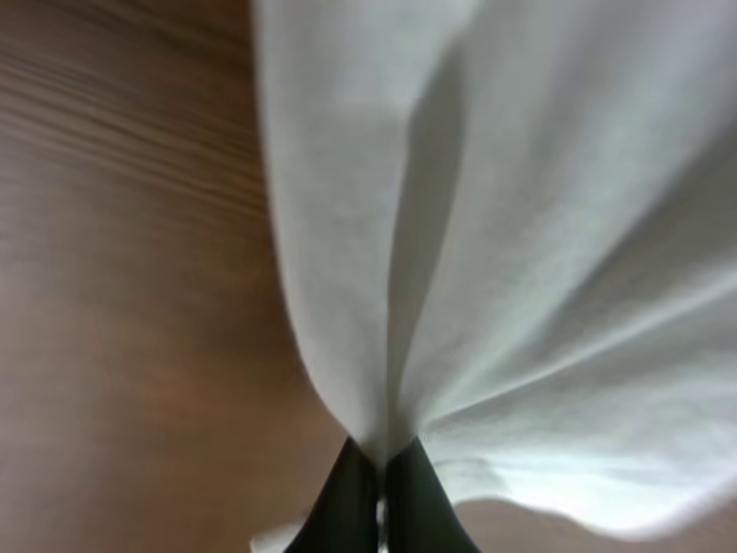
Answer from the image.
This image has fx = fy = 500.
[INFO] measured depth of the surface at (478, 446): 12.8 centimetres.
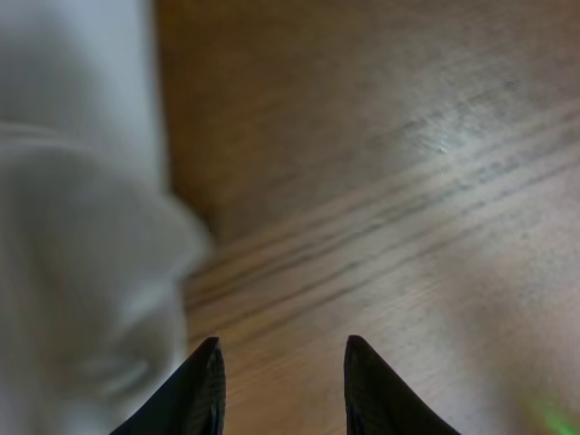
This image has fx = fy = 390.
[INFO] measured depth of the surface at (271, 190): 11.2 centimetres.
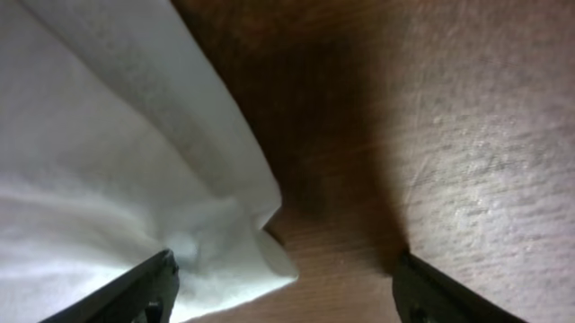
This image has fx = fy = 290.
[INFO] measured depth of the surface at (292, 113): 7.6 centimetres.
